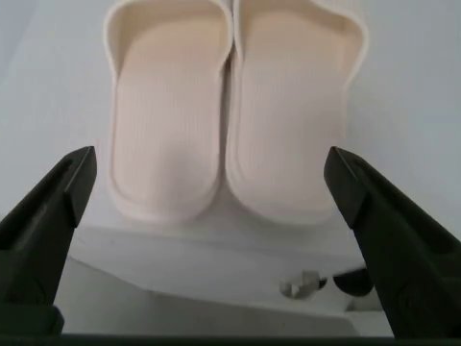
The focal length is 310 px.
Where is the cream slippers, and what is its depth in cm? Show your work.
Pixel: (217, 106)
Opposite edges: (113, 111), (344, 111)
Span in the image = 344 - 113 = 231 px
Real span ~ 17.5 cm
Depth = focal length * real span / span in the image = 310 * 17.5 / 231 = 23.5 cm
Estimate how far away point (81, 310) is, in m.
1.006
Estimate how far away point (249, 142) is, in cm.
21.7
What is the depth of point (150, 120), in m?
0.234
